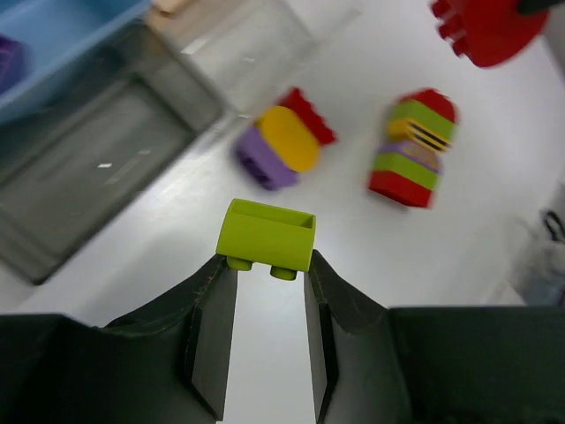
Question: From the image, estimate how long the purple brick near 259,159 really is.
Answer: 0.053 meters

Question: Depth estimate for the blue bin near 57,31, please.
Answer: 0.252 meters

